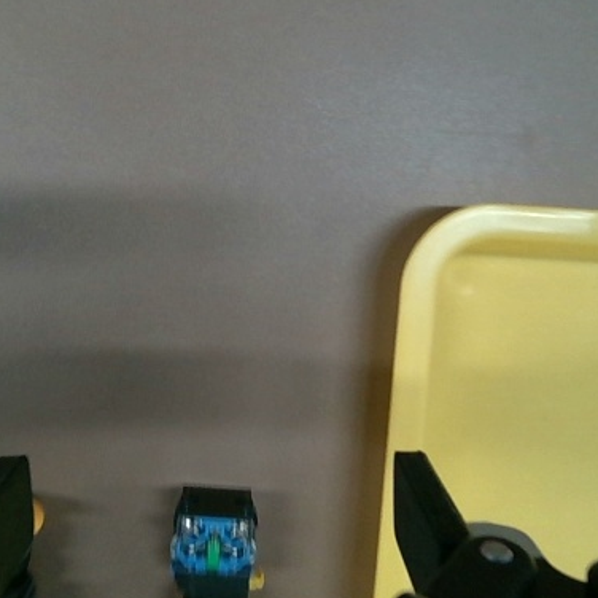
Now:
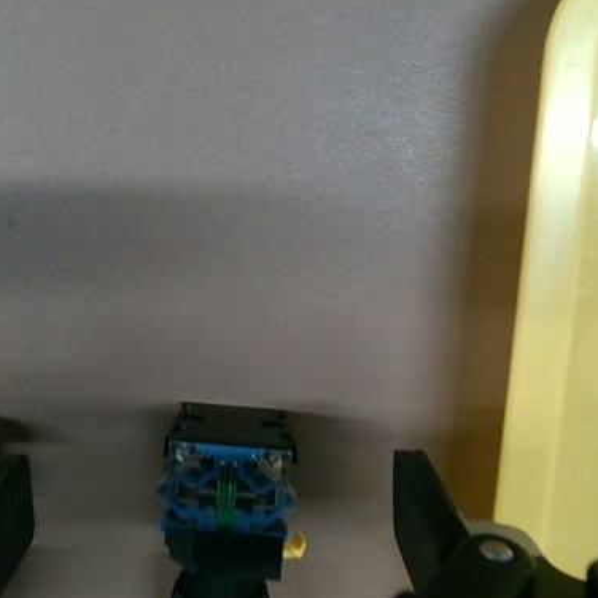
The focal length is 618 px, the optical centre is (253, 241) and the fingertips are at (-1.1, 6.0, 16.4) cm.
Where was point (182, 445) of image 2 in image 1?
[185, 516]
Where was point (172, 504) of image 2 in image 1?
[179, 556]
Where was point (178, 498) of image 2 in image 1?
[183, 553]
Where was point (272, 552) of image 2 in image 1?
[241, 587]
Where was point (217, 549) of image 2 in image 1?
[208, 585]
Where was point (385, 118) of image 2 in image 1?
[310, 306]
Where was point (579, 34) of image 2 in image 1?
[425, 264]
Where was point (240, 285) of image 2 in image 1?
[219, 411]
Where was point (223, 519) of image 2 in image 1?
[211, 566]
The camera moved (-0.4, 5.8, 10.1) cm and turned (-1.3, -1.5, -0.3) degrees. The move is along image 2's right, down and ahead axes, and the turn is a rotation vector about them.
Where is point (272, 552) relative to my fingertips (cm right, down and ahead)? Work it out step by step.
Same point in image 1: (241, 587)
Lens distortion: small
With the camera's turn undone = (241, 587) rotated by (1.3, 1.5, 0.3) degrees = (255, 569)
Shift in x = 255 - 272 = -17 px
Pixels from centre = 255 - 253 = 2 px
Depth = (focal length * move right - pixels from centre * move ahead) / shift = (618 * (-0.4) - 2 * 10.1) / (-17) = (-247.2 - 20.2) / (-17) = -267.4 / (-17) = 15.7 cm
Right of the camera = (x - centre x) * depth / focal length = (272 - 253) * 15.7 / 618 = 0.5 cm
Down from the camera = (y - centre y) * depth / focal length = (552 - 241) * 15.7 / 618 = 7.9 cm
Offset = (right, down, depth) - fingertips = (0.5, 7.9, 15.7) - (-1.1, 6.0, 16.4) = (1.6, 1.9, -0.7) cm
Would the fingertips close on that exact spot? no
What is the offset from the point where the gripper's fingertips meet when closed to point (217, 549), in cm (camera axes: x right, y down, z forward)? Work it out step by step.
Same point in image 1: (208, 585)
Lens distortion: small, but the parallax is too slight for a reliable depth
Estimated depth: about 16.1 cm
Right of the camera = (x - centre x) * depth / focal length = (217 - 253) * 16.1 / 618 = -0.9 cm
Down from the camera = (y - centre y) * depth / focal length = (549 - 241) * 16.1 / 618 = 8.0 cm
Offset = (right, down, depth) - fingertips = (-0.9, 8.0, 16.1) - (-1.1, 6.0, 16.4) = (0.2, 2.0, -0.3) cm
Would the fingertips close on that exact spot? no
